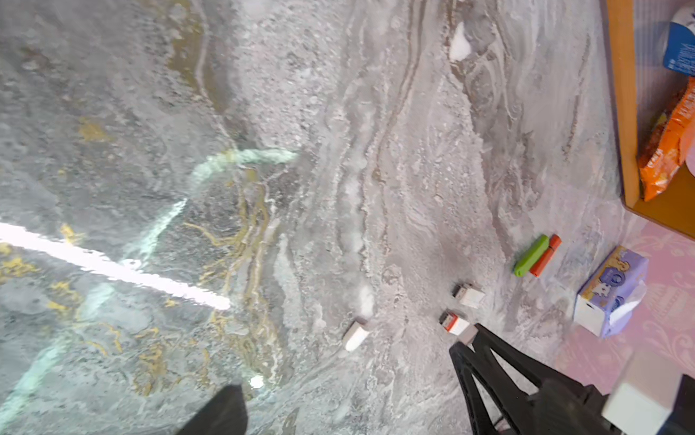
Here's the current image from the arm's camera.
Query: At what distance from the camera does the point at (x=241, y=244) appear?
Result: I'd estimate 19.2 centimetres.
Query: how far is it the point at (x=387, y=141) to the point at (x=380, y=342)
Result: Close to 17.0 centimetres.
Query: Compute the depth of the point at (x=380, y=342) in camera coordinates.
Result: 30.8 centimetres or so.
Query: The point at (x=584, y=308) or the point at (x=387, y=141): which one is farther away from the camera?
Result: That's the point at (x=584, y=308).
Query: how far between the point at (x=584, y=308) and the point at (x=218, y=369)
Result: It comes to 64.0 centimetres.
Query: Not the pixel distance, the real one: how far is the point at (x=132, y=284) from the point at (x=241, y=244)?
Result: It's about 4.7 centimetres.
